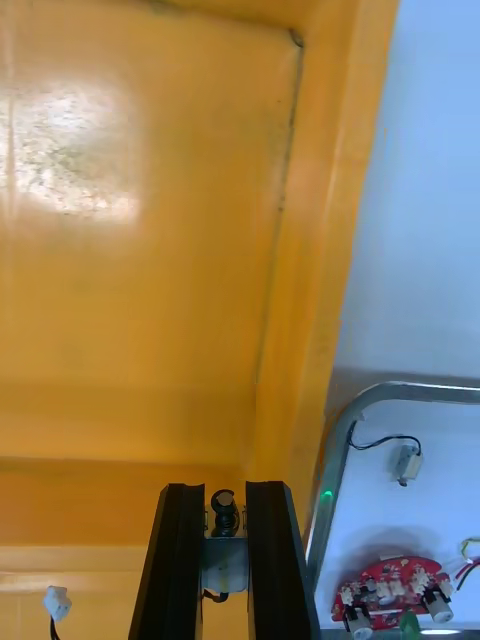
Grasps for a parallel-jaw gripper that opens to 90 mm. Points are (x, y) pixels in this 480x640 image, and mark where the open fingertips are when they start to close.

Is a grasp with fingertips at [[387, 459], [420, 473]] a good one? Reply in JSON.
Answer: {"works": true}

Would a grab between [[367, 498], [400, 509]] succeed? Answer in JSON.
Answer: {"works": false, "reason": "misses"}

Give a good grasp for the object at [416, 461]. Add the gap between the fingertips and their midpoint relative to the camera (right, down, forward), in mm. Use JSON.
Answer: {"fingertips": [[386, 457], [424, 470]], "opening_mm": 34, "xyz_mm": [126, 111, 282]}

